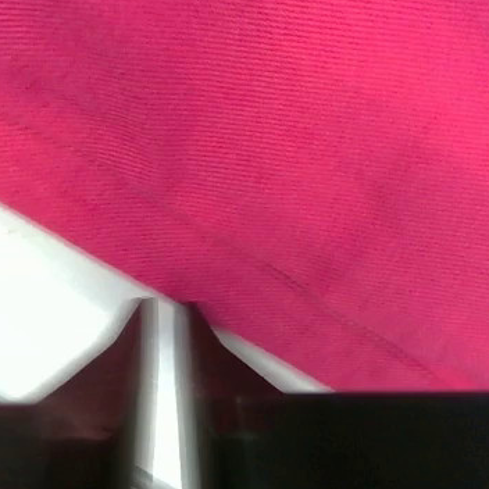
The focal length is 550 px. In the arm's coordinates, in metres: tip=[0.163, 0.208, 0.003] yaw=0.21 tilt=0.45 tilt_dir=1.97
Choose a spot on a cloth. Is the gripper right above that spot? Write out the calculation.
Cloth: pixel (317, 113)
Spot straight below the gripper: (166, 296)
Offset right in the image ≈ 0.037 m
Offset up in the image ≈ 0.053 m
Image right, in the arm's axes = (cos(yaw), sin(yaw)) = (cos(0.21), sin(0.21)) = (0.978, 0.208)
Image up, in the arm's axes = (-sin(yaw), cos(yaw)) = (-0.208, 0.978)
Move = offset right · image right + offset up · image up = 0.037 · (0.978, 0.208) + 0.053 · (-0.208, 0.978) = (0.025, 0.060) m
Target = tip + move = (0.163, 0.208) + (0.025, 0.060) = (0.188, 0.268) m
Distance to move = √(0.025² + 0.060²) = 0.065 m
Lined up (within 0.02 m)? 0.065 ≥ 0.02, so no
